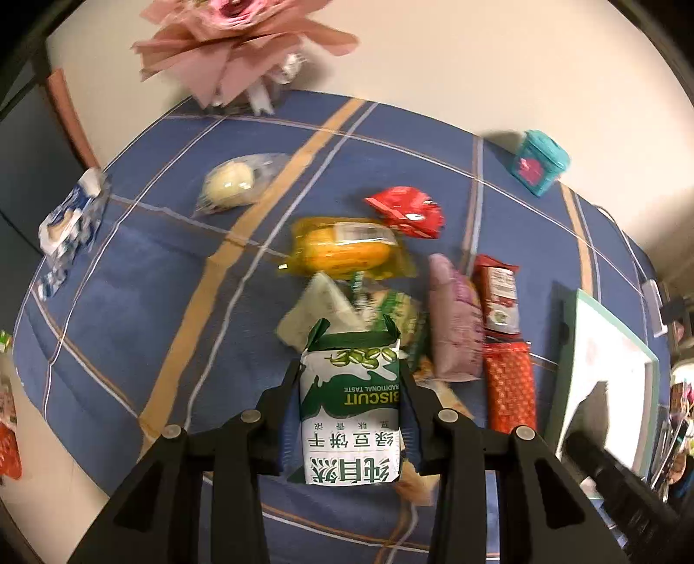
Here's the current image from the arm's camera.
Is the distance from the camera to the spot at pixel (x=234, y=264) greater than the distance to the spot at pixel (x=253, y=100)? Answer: No
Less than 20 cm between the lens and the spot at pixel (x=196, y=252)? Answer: No
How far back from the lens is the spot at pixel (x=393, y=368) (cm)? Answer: 9.6 cm
